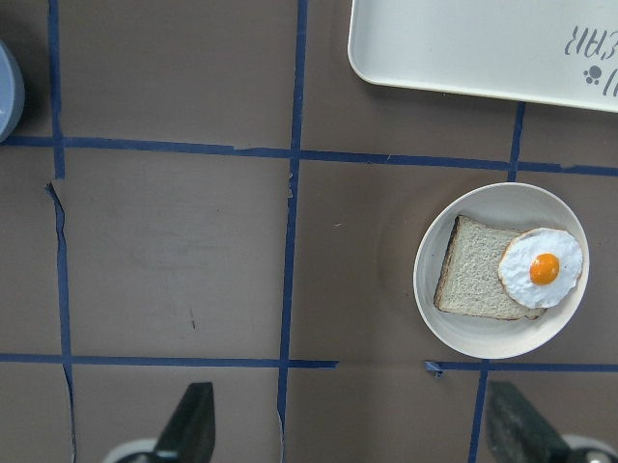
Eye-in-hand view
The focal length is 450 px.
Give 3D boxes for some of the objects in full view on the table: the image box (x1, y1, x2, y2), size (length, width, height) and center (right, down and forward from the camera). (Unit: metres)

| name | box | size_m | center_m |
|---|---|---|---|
| white bowl | [413, 183, 589, 359] | [0.195, 0.192, 0.025] | [0.211, 0.045, 0.501] |

